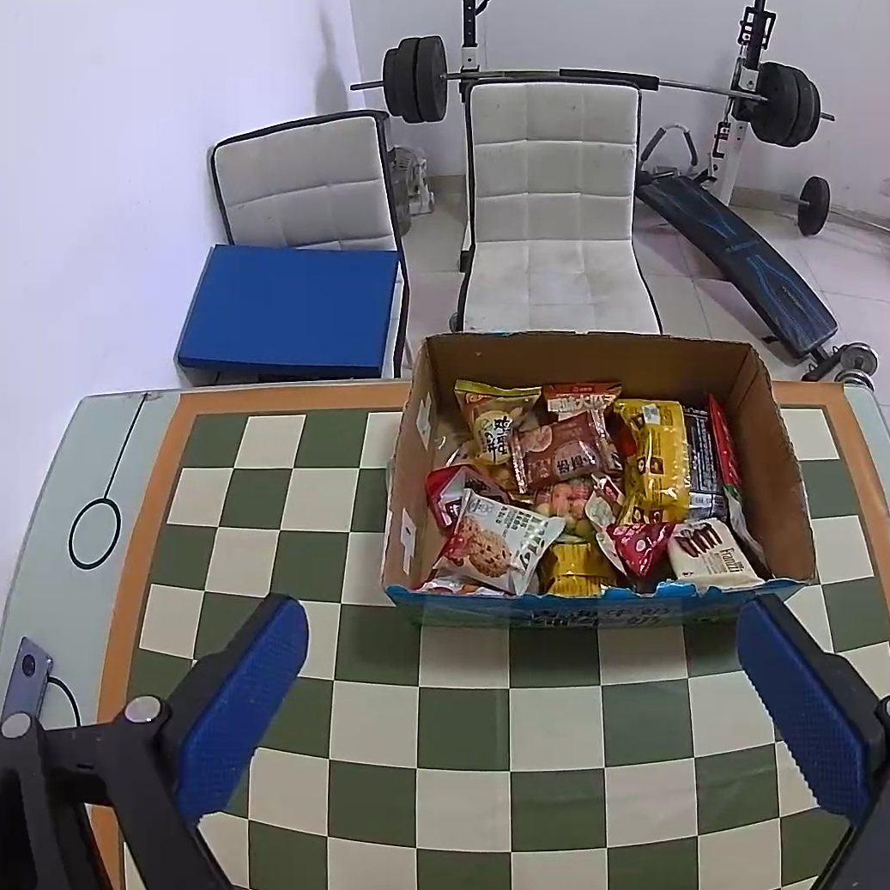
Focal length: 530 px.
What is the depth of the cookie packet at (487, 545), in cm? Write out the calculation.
Actual span ~ 8.2 cm
Edges: (450, 534), (537, 561)
Apparent span = sqrt((537 - 450)**2 + (561 - 534)**2) = 91 px
Distance from the camera = focal length * actual span / apparent span = 530 * 8.2 / 91 = 47.8 cm
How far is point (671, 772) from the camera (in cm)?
38.2
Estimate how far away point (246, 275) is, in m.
0.99
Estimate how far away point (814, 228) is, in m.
2.13
